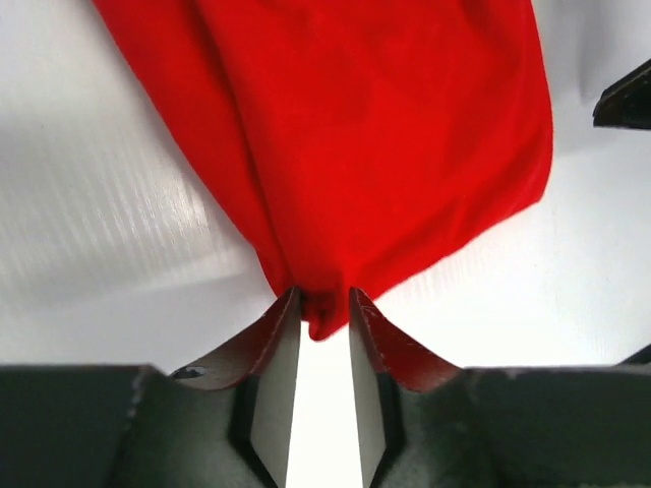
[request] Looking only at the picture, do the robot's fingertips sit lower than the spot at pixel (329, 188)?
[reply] Yep.
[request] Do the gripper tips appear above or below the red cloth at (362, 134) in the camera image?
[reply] The gripper tips appear below the red cloth at (362, 134) in the camera image.
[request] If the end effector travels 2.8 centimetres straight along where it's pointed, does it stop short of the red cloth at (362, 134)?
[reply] Yep
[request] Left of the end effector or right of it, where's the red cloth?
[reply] My answer: right.
